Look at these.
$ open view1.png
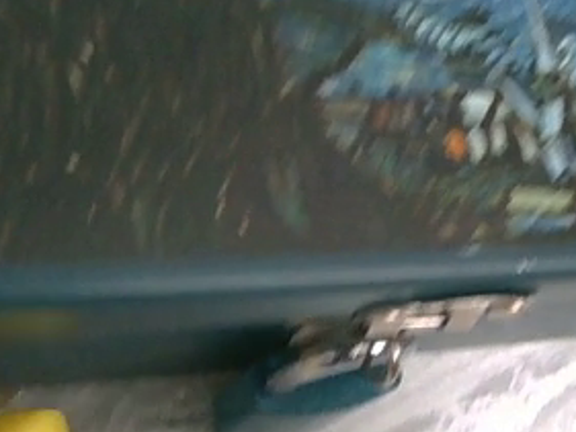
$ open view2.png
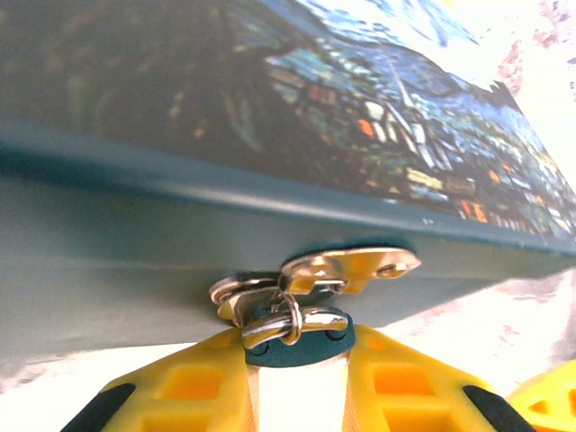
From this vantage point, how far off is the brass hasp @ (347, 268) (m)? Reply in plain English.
0.061 meters or so.

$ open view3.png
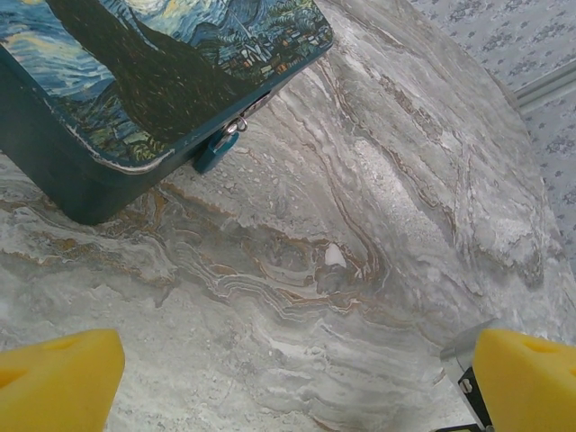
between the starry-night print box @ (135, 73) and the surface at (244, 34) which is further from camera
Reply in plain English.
The surface at (244, 34) lies farther out.

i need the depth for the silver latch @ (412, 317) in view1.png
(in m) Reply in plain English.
0.091 meters or so.

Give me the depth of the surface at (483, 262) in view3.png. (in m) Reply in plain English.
It's roughly 0.417 meters from the lens.

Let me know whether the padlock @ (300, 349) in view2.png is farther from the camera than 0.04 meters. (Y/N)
Y

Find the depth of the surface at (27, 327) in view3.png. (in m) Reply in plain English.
Looks like 0.146 meters.

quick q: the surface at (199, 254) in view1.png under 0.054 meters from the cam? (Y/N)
N

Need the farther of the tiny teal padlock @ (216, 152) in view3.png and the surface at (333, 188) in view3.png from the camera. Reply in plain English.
The surface at (333, 188) in view3.png is more distant.

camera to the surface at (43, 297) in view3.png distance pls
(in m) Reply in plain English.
0.152 meters or so.

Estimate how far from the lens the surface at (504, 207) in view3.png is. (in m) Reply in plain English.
0.511 meters, roughly.

